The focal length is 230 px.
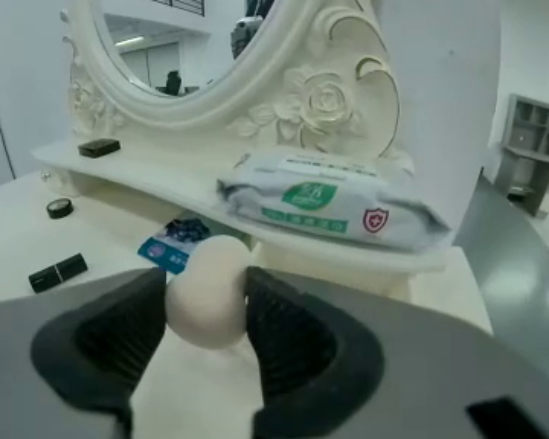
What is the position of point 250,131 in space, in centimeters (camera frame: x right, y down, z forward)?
(-2.9, -11.9, 30.1)

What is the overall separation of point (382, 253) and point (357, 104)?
0.163 m

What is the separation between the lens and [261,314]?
106 millimetres

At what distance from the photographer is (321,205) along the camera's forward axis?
0.576 ft

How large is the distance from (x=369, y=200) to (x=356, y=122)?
0.132m

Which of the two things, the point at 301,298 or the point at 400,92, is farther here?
the point at 400,92

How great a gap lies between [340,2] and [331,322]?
0.284 metres

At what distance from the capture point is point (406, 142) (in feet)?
0.885

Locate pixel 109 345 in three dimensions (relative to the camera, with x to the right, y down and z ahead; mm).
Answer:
(-54, 49, 67)

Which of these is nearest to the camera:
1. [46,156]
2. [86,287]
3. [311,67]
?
[86,287]

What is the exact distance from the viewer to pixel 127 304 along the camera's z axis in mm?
77

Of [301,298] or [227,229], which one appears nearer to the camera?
[301,298]

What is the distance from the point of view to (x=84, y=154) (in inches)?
12.57

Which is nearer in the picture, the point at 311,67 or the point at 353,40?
the point at 353,40

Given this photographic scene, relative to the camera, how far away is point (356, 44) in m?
0.208

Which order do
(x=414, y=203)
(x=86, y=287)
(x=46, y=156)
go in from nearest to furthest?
(x=86, y=287), (x=414, y=203), (x=46, y=156)

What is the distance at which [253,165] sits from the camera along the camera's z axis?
0.201 meters

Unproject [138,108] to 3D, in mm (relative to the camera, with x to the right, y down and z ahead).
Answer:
(-228, -184, 312)

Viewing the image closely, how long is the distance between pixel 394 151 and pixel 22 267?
0.512 meters

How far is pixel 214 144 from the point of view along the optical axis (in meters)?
0.328

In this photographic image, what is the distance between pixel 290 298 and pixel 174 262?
22.7cm

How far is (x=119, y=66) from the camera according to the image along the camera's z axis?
31.1cm

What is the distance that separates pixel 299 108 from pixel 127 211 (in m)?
0.329
